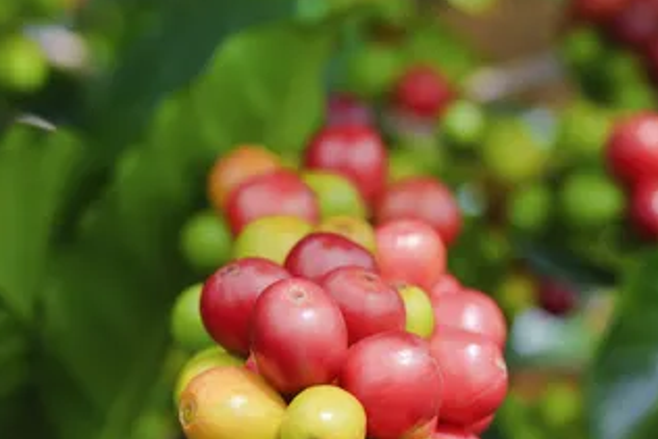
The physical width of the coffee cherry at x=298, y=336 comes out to 1.3 centimetres.
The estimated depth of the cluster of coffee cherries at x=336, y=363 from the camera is 22.9 centimetres.
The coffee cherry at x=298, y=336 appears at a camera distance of 22.4 centimetres.
